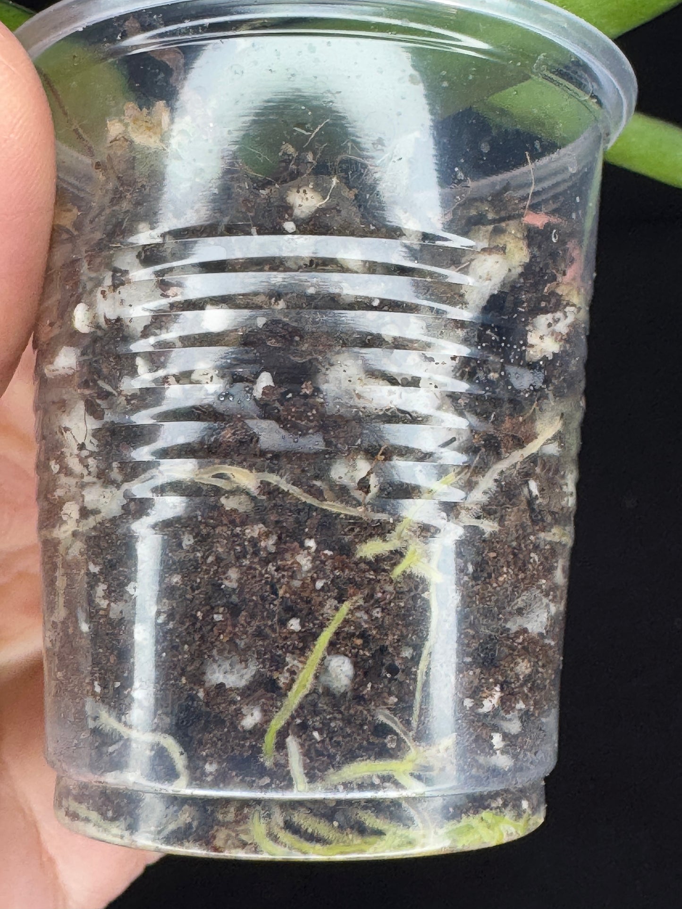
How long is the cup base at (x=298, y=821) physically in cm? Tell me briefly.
Lengthwise, the cup base at (x=298, y=821) comes in at around 4.3 cm.
